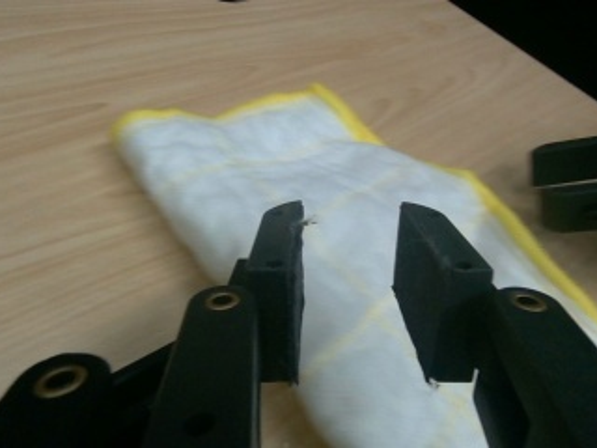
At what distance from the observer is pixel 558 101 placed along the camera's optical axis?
348 millimetres

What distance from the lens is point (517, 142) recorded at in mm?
287

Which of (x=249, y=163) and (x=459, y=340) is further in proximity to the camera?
(x=249, y=163)

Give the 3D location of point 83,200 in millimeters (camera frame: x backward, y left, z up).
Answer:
(-173, 90, 10)

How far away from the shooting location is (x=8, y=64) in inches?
8.40

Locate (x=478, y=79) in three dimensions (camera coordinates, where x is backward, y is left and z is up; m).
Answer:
(-0.335, -0.152, 0.122)

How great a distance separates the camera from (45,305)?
0.144m

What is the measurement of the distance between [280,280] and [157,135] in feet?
0.413

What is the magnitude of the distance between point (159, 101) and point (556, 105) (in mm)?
325

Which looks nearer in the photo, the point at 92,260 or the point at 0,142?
the point at 92,260

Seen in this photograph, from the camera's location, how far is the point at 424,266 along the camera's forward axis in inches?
3.33

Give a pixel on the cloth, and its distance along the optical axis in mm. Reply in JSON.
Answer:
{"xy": [226, 176], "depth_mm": 171}

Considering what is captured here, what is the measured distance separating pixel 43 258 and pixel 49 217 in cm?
2.0

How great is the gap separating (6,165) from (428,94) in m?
0.263

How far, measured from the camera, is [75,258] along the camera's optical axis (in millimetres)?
157

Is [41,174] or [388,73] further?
[388,73]

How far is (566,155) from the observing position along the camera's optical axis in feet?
0.718

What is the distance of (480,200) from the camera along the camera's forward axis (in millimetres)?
193
